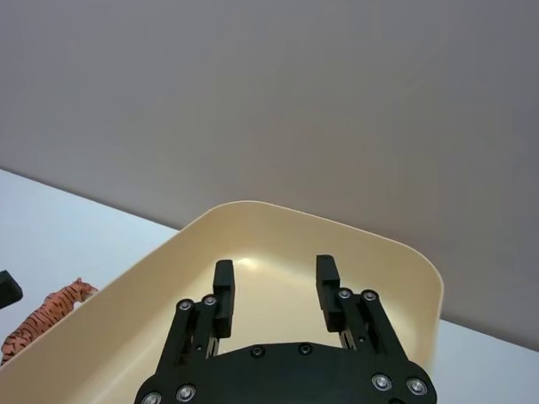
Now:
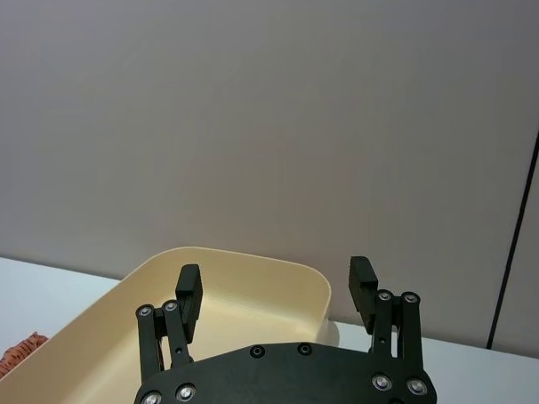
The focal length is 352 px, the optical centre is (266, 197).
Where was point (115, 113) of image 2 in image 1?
[185, 23]
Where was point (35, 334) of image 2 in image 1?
[78, 280]
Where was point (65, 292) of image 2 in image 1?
[110, 233]
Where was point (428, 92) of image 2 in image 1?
out of view
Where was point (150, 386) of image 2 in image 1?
on the gripper
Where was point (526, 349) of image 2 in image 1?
out of view
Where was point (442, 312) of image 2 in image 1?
out of view
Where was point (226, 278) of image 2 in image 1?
[296, 243]
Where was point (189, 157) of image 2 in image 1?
[276, 89]
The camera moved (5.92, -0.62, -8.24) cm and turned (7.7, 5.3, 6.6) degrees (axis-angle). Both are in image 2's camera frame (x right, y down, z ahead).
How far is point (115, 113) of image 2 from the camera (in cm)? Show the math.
Match in image 1: (185, 23)
Lens distortion: small
Without the rotation = (185, 23) rotated by (-7.7, -5.3, -6.6) degrees = (139, 86)
Parallax in y = 86 − 113 = -27 px
Pixels from centre = 86 − 197 = -111 px
Depth = (focal length × move down − pixels from centre × move ahead) ÷ parallax = (352 × (-0.62) − (-111) × (-8.24)) ÷ (-27) = (-218.24 − 914.64) ÷ (-27) = -1132.88 ÷ (-27) = 42.0 cm
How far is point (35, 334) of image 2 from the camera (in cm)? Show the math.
Match in image 1: (78, 280)
Lens distortion: small
Without the rotation = (78, 280) rotated by (-7.7, -5.3, -6.6) degrees = (38, 364)
Parallax in y = 364 − 334 = 30 px
Pixels from centre = 364 − 197 = 167 px
Depth = (focal length × move down − pixels from centre × move ahead) ÷ parallax = (352 × (-0.62) − 167 × (-8.24)) ÷ 30 = (-218.24 − (-1376.08)) ÷ 30 = 1157.84 ÷ 30 = 38.6 cm
